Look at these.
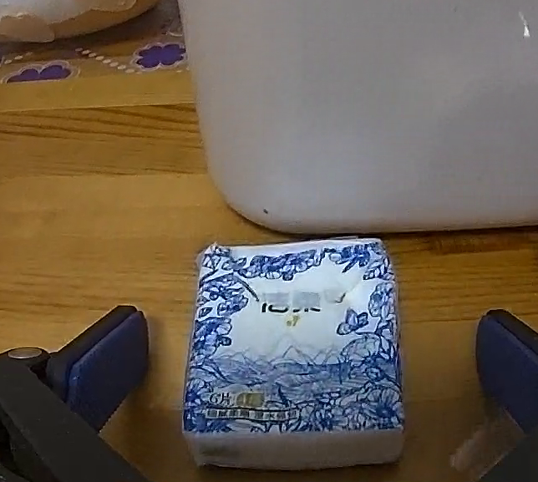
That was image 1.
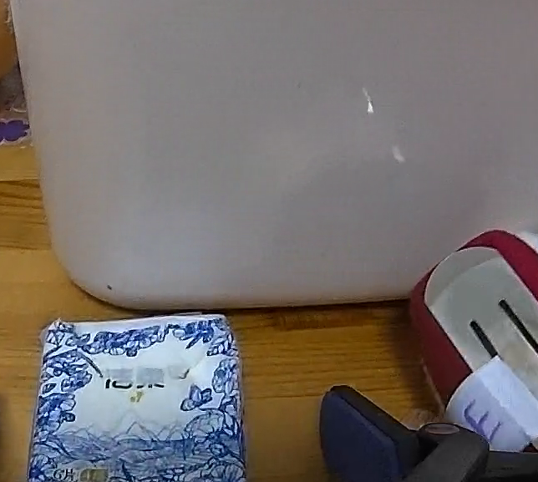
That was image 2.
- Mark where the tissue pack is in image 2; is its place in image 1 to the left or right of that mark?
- Right.
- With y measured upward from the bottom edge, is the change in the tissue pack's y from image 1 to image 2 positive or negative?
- Negative.
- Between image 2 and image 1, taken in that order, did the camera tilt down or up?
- Down.
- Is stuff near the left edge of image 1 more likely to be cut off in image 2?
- Yes.
